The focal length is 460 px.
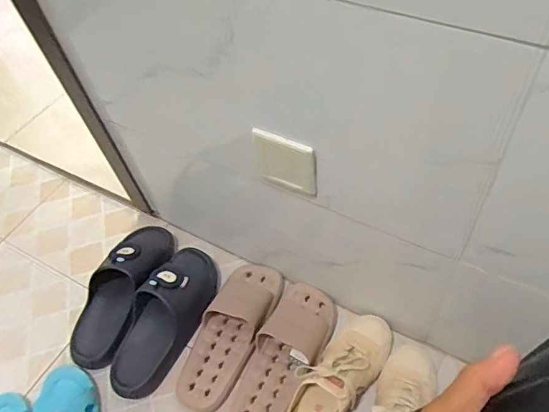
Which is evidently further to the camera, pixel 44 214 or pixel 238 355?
pixel 44 214

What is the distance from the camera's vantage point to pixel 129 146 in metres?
0.866

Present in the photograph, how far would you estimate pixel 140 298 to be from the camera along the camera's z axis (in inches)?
32.64

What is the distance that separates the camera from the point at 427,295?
2.449 ft

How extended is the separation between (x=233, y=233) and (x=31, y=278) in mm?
427

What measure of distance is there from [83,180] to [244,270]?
482 millimetres

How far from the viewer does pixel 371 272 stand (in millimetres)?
792

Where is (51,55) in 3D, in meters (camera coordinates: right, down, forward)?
(-0.313, -0.212, 0.671)

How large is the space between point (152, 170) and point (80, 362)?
0.373 metres

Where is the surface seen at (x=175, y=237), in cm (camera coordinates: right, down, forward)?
(-20.1, 6.6, 96.0)

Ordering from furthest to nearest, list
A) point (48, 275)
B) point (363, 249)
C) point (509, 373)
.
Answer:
point (48, 275)
point (363, 249)
point (509, 373)

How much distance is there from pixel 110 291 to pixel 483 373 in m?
0.765

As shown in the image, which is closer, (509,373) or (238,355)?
(509,373)

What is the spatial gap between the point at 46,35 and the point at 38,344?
0.574 meters

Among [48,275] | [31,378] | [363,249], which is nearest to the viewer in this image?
[363,249]

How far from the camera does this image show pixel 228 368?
0.798 m

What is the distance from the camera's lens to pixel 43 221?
1060 millimetres

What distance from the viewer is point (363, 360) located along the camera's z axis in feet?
2.396

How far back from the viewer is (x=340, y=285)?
808 millimetres

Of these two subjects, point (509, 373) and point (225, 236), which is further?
point (225, 236)

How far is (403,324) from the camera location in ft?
2.528

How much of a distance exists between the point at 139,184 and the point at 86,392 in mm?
385

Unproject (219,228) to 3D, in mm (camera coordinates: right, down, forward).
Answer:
(-121, 49, 1038)
